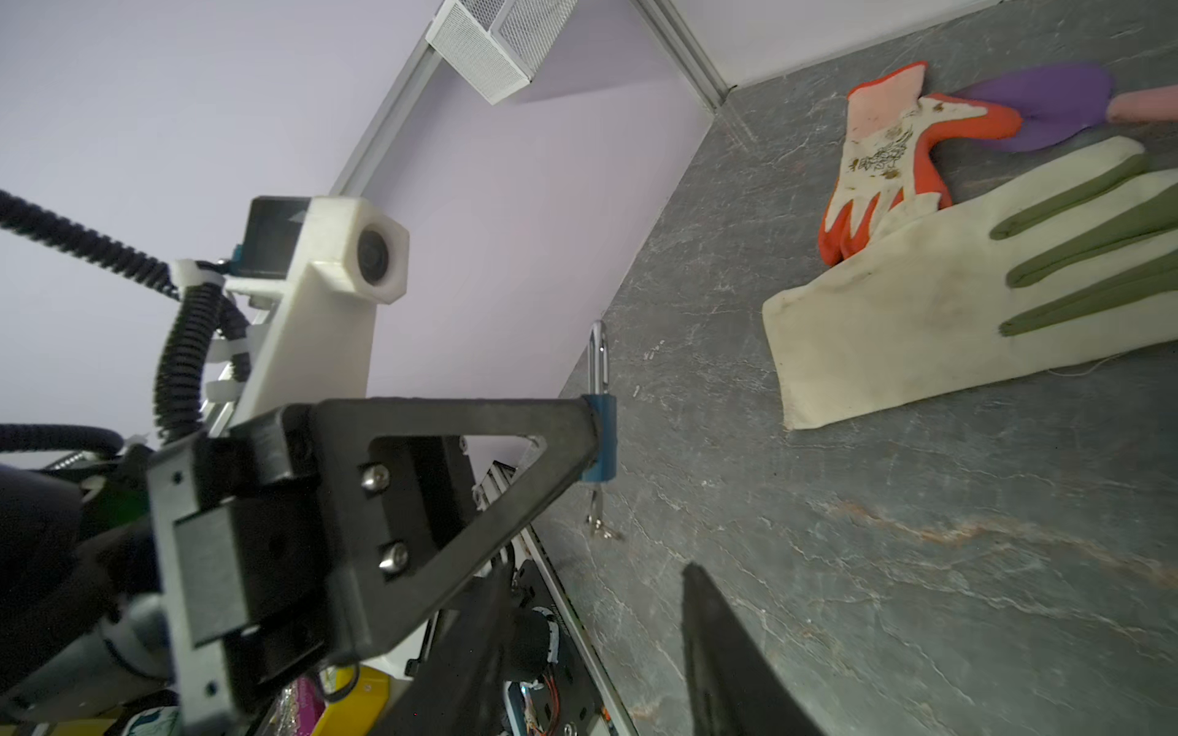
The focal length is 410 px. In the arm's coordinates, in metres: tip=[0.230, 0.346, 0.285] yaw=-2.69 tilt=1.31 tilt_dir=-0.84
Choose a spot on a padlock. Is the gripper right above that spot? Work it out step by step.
Padlock: pixel (607, 440)
Going straight down, the gripper lands at: (932, 678)
Error right in the picture ≈ 0.000 m
Error up in the picture ≈ 0.040 m
Picture right, in the arm's axes = (cos(yaw), sin(yaw)) = (cos(-2.69), sin(-2.69)) = (-0.900, -0.436)
Picture up, in the arm's axes = (-sin(yaw), cos(yaw)) = (0.436, -0.900)
Move = error right × picture right + error up × picture up = 0.000 × (-0.900, -0.436) + 0.040 × (0.436, -0.900) = (0.017, -0.036) m
Target = tip + move = (0.230, 0.346) + (0.017, -0.036) = (0.247, 0.310) m
Length of the move = √(0.017² + (-0.036)²) = 0.040 m
Lined up (within 0.02 m)? 0.040 ≥ 0.02, so no
